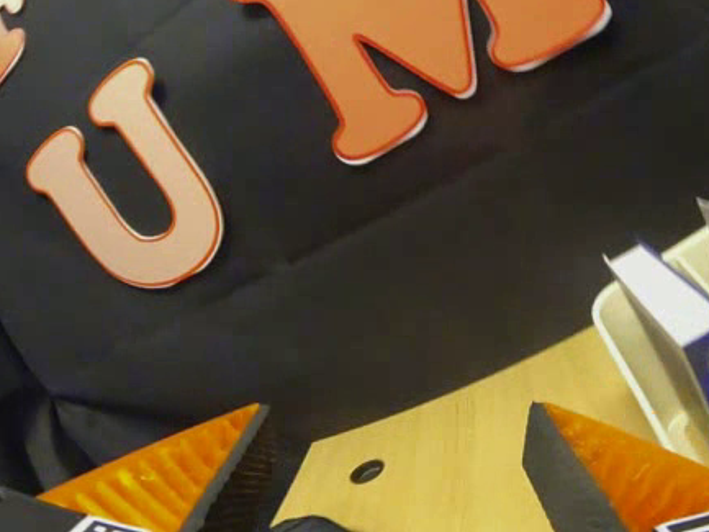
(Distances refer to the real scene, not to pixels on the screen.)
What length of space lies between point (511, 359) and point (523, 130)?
0.395 m

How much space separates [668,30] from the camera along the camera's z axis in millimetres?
508

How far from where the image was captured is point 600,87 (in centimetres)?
55.8

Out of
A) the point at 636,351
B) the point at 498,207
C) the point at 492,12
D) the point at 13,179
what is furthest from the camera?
the point at 13,179

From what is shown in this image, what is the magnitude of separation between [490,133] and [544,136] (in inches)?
2.73

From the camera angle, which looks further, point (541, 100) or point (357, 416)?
point (357, 416)

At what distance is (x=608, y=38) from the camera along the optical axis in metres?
0.526

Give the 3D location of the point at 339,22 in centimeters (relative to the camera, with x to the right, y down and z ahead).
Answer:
(-2.1, -32.8, 56.1)

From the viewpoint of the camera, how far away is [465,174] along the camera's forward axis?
2.074 ft

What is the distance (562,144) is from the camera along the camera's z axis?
0.598 meters

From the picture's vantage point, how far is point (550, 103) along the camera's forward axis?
0.576m

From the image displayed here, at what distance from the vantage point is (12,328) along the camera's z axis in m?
0.942

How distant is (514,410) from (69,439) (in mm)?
931

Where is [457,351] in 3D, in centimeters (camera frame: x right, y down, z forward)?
(15.2, 14.9, 77.1)

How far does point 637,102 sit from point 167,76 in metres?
0.625

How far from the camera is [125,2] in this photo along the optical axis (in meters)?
0.606

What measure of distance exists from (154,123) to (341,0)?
32.3 centimetres

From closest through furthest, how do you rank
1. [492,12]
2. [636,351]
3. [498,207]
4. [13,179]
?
1. [636,351]
2. [492,12]
3. [498,207]
4. [13,179]

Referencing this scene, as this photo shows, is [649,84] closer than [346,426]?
Yes

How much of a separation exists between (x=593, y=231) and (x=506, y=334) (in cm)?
21.4

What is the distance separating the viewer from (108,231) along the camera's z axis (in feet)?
2.577

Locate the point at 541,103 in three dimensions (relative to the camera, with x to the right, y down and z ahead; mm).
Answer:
(228, -218, 578)

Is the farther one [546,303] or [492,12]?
[546,303]
